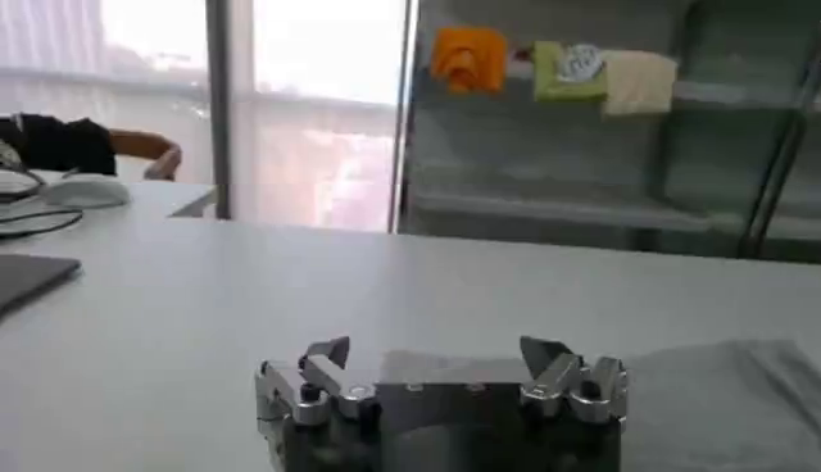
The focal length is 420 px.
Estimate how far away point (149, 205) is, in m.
0.630
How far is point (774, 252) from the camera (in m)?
1.662
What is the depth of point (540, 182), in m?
1.453
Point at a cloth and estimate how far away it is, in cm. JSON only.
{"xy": [468, 60], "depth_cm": 103.3}
